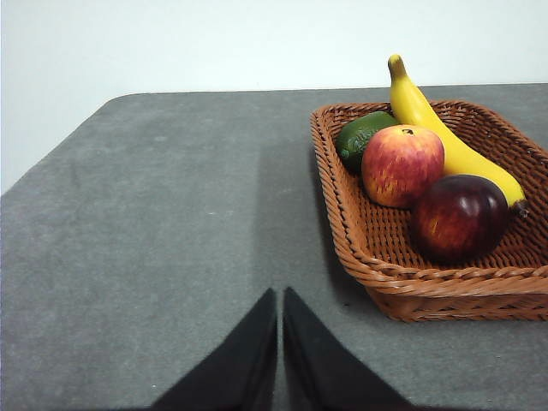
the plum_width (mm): 68
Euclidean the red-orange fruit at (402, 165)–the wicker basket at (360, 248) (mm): 120
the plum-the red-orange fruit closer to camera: plum
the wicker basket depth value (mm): 229
